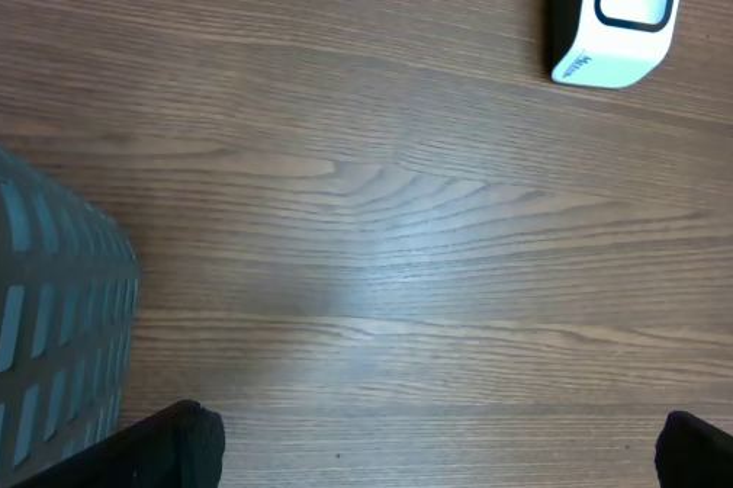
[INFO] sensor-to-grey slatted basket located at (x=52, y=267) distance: 17.4cm.
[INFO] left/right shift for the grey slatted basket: Left by 14.1cm.
